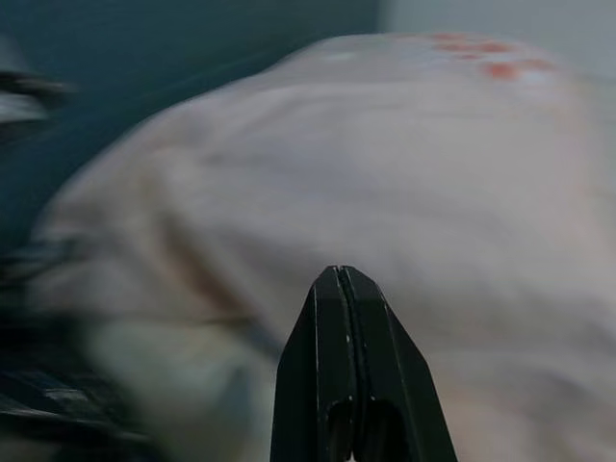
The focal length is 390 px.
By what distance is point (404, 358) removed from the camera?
0.247 feet

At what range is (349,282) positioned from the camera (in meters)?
0.093

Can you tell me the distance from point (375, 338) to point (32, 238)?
376 millimetres

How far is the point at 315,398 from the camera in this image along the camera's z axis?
67mm

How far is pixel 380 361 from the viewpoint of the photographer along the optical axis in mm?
72

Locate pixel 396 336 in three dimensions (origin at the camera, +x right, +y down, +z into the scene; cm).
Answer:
(1.8, 2.2, 7.9)

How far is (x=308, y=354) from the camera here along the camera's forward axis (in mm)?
75

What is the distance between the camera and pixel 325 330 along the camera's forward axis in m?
0.078

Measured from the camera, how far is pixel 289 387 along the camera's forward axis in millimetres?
71

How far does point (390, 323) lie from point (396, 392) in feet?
0.054

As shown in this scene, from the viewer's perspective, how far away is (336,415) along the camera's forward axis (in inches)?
2.63

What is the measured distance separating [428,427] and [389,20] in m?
0.929

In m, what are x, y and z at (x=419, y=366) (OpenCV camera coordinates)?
(0.021, 0.026, 0.075)

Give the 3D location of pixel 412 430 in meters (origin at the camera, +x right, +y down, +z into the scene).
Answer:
(0.017, 0.032, 0.062)

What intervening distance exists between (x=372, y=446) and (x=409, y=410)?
0.012 metres

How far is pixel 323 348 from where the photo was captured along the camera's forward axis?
0.244ft

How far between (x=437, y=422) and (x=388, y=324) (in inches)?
0.79
